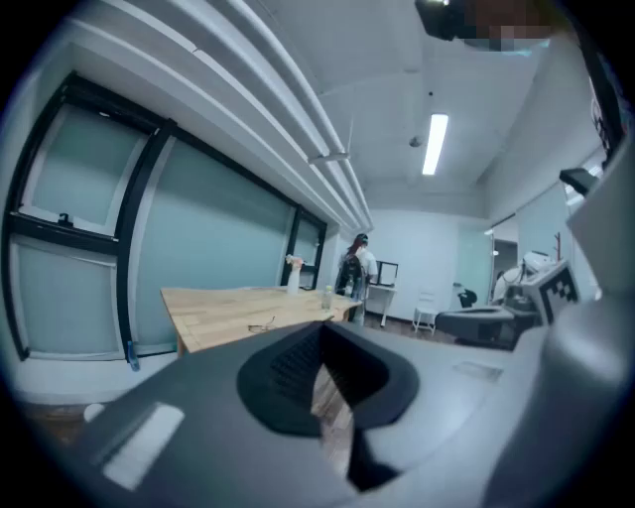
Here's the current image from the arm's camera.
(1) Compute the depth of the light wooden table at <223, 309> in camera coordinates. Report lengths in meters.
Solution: 0.65 m
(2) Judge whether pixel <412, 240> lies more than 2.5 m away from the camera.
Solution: Yep
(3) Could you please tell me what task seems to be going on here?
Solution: The gripper isn't holding anything clearly visible, so the exact task can't be determined from this photo.
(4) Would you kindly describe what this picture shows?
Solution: A fisheye view over a dark gripper shows a white-walled room with frosted windows, a wooden table with a few items on it, a person standing in the background, and some equipment on the right.
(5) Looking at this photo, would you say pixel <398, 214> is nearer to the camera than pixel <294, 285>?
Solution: Nope
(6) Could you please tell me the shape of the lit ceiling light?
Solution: The lit ceiling light is a long, narrow rectangle.
